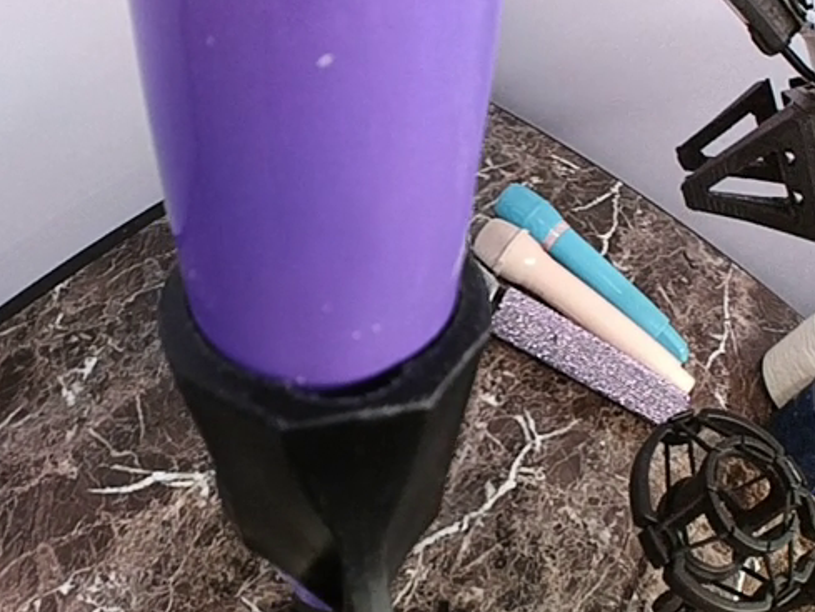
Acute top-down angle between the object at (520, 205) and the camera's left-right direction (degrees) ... 41
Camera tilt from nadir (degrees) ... 41
